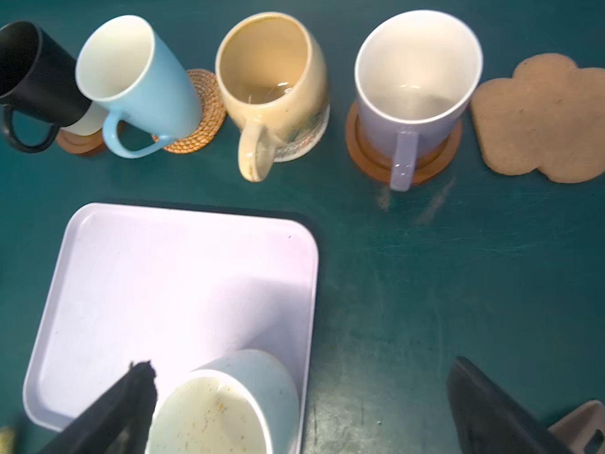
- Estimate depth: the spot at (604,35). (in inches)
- about 11 inches
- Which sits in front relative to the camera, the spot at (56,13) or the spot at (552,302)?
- the spot at (552,302)
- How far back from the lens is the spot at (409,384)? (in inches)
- about 11 inches
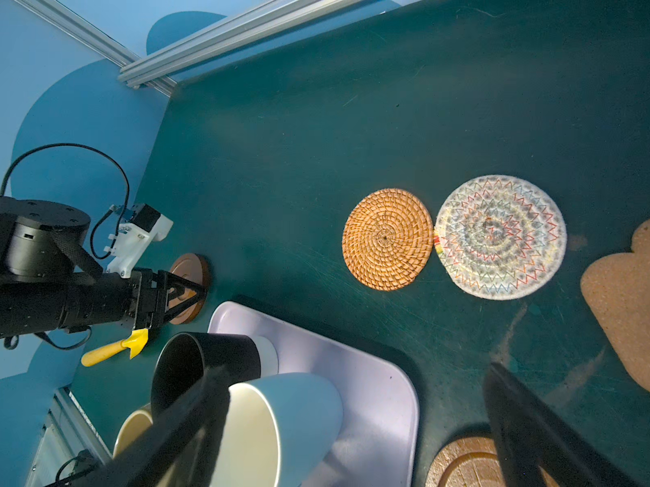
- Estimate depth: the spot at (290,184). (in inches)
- about 16 inches
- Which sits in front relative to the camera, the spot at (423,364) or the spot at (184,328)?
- the spot at (423,364)
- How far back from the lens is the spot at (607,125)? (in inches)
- about 8 inches
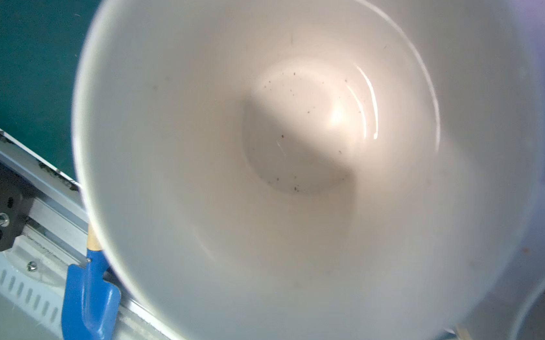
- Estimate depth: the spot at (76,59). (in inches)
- about 8 inches
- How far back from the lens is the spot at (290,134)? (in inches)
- about 4 inches
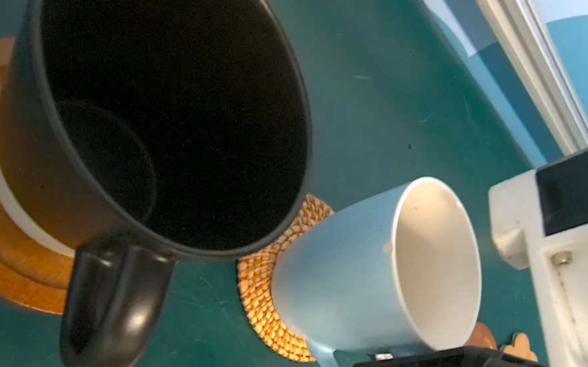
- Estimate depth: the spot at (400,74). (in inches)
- about 17 inches
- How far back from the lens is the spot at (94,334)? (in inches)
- about 5 inches
